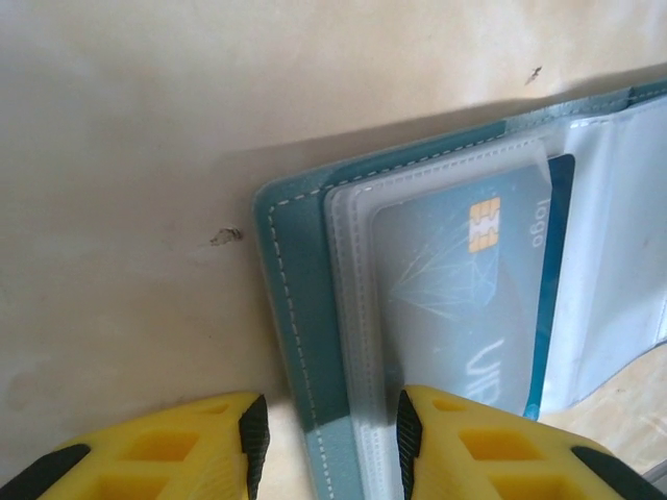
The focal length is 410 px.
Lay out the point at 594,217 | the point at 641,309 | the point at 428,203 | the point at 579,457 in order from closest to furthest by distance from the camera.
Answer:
the point at 579,457 → the point at 428,203 → the point at 594,217 → the point at 641,309

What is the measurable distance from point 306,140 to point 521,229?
0.185ft

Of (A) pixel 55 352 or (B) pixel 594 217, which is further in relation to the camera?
(B) pixel 594 217

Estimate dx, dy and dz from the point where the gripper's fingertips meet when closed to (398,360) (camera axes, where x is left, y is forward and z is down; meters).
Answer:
(-0.016, 0.000, -0.010)

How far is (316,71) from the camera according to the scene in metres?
0.07

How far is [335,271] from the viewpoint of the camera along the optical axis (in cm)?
8.0

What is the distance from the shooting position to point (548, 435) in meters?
0.07

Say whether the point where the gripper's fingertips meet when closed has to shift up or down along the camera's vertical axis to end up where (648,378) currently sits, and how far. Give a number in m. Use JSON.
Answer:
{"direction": "down", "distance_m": 0.023}

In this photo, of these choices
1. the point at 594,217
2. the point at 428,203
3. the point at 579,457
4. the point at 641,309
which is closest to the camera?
the point at 579,457

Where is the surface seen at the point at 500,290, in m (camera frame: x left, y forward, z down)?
(-0.043, 0.101, 0.009)

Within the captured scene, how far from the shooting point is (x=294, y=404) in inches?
3.62

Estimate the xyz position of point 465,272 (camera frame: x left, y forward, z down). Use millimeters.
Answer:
(-31, 93, 4)

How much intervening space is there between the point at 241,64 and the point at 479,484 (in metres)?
0.07

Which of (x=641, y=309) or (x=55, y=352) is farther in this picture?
(x=641, y=309)

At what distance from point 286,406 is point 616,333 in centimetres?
12.1

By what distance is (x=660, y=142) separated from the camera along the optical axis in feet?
0.36

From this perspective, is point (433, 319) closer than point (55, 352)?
No

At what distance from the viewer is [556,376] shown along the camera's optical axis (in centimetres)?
12.9

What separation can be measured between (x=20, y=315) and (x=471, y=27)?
9.5 centimetres

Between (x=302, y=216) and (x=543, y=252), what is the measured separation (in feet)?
0.22

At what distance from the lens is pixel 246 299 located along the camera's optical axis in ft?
0.26

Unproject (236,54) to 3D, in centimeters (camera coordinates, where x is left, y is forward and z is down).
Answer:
(1.4, 6.3, -3.1)

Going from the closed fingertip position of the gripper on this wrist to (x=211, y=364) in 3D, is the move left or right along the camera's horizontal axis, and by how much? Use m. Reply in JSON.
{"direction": "left", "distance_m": 0.024}

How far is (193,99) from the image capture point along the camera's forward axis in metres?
0.06

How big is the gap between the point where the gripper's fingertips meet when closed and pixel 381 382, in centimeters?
1.3

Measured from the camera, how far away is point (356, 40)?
7.1cm

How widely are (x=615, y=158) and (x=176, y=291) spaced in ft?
0.36
